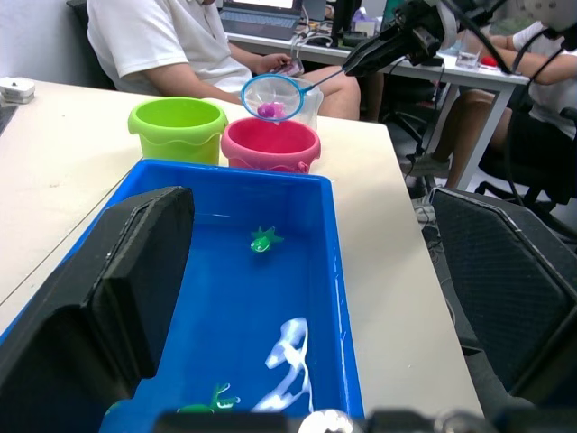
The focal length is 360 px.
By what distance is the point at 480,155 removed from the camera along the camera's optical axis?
48.91 inches

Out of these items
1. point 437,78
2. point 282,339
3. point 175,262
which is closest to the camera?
point 175,262

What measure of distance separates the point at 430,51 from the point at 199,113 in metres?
0.286

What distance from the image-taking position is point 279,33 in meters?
1.183

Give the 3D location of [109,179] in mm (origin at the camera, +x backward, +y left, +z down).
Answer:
(-456, 231, -49)

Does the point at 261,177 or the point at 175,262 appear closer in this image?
the point at 175,262

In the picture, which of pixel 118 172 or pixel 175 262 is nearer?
pixel 175 262

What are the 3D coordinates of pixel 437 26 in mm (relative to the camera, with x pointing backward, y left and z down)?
(-317, -139, -174)

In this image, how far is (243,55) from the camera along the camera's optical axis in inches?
41.91

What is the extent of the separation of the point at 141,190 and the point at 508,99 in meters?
1.202

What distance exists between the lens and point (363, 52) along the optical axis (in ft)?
1.170

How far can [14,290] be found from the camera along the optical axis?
297mm

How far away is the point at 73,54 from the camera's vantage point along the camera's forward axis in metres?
0.856

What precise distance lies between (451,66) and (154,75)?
0.885 meters

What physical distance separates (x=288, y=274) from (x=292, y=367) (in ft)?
0.305

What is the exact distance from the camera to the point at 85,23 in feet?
2.915

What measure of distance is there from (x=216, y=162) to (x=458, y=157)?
45.95 inches

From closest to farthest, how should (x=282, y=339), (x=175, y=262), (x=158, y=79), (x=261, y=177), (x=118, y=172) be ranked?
(x=175, y=262), (x=282, y=339), (x=261, y=177), (x=118, y=172), (x=158, y=79)

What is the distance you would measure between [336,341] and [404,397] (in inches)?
3.79

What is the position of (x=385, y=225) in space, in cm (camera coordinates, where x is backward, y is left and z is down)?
(-42.6, -12.0, 1.2)

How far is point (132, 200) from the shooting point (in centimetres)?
7.7

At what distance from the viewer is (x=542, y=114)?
116.7 centimetres
